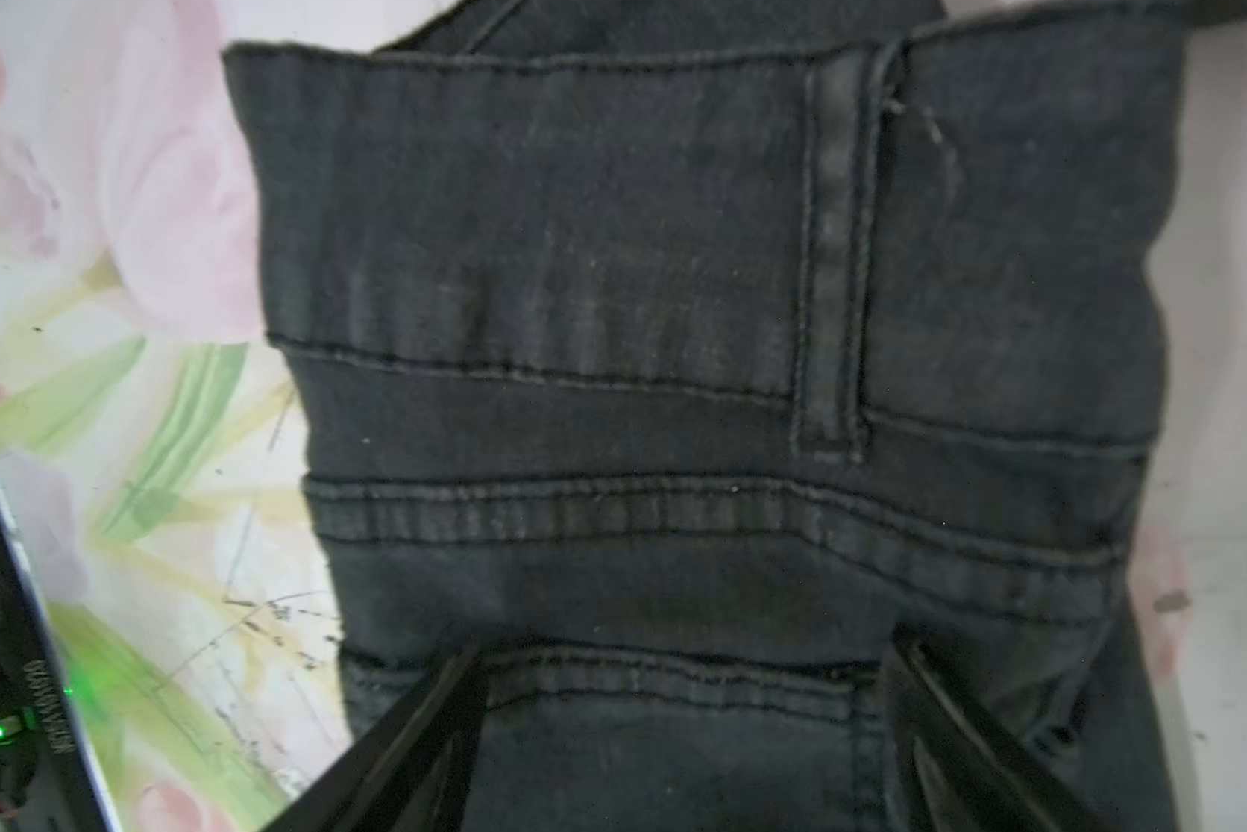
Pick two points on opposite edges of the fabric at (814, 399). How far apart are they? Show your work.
Physical size ~ 15.9 cm
Edge pixels: (302, 398), (1161, 401)
Apparent size = sqrt((1161 - 302)**2 + (401 - 398)**2) = 859 px
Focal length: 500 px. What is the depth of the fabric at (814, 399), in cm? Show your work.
Distance from the camera = focal length * physical size / apparent size = 500 * 15.9 / 859 = 9.3 cm
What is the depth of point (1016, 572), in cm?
8.6
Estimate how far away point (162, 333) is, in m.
0.173
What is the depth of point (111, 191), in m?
0.173
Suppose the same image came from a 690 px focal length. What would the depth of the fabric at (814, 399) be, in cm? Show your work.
Distance from the camera = focal length * physical size / apparent size = 690 * 15.9 / 859 = 12.8 cm
